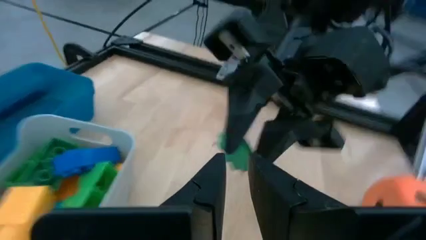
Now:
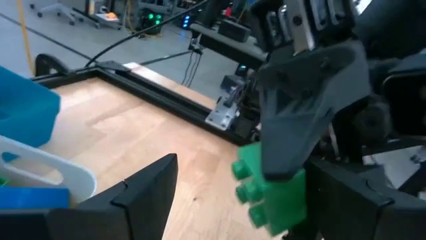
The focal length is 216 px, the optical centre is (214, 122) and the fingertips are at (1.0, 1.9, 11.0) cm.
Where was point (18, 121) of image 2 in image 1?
[69, 105]
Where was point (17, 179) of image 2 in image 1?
[83, 144]
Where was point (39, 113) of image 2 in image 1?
[80, 96]
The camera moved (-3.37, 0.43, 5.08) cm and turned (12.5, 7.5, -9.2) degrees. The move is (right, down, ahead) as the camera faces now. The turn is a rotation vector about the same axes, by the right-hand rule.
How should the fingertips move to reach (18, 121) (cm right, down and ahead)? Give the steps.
Match in image 1: (69, 105)
Lens distortion: small
Corrected for the turn = (69, 105) rotated by (-12.5, -7.5, 9.2) degrees = (26, 125)
Shift in x = 26 - 18 = 8 px, too small to triangulate
Estimated depth ≈ 23.5 cm
Right of the camera ≈ -21.7 cm
Down from the camera ≈ -0.1 cm
From the fingertips = (right, down, depth) - fingertips = (-21.7, -0.1, 23.5) - (1.0, 1.9, 11.0) = (-22.7, -2.0, 12.5) cm
Between the fingers? no
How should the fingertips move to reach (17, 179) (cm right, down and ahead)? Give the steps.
Match in image 1: (83, 144)
Lens distortion: small
Corrected for the turn = (83, 144) rotated by (-12.5, -7.5, 9.2) degrees = (28, 171)
Shift in x = 28 - 17 = 11 px
Pixels from centre = 28 - 214 = -186 px
Depth = (focal length · move right - pixels from centre · move ahead) / shift = (216 · (-3.37) - (-186) · 5.08) / 11 = (-727.92 - (-944.88)) / 11 = 216.96 / 11 = 19.7 cm
Right of the camera ≈ -18.2 cm
Down from the camera ≈ 5.2 cm
From the fingertips = (right, down, depth) - fingertips = (-18.2, 5.2, 19.7) - (1.0, 1.9, 11.0) = (-19.2, 3.3, 8.7) cm
Between the fingers? no
